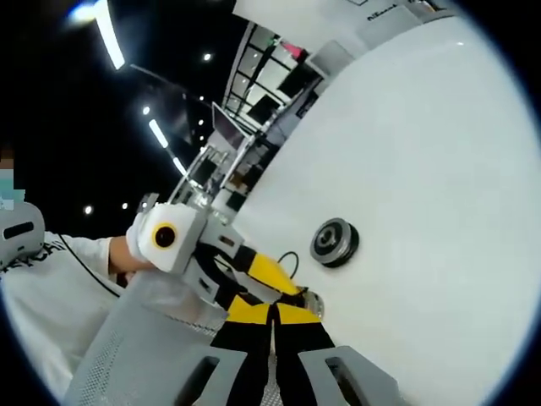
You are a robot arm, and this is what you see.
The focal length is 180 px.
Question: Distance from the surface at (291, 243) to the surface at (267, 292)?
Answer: 6.9 cm

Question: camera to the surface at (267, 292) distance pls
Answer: 20.4 cm

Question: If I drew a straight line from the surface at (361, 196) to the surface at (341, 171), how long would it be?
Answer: 7.1 cm

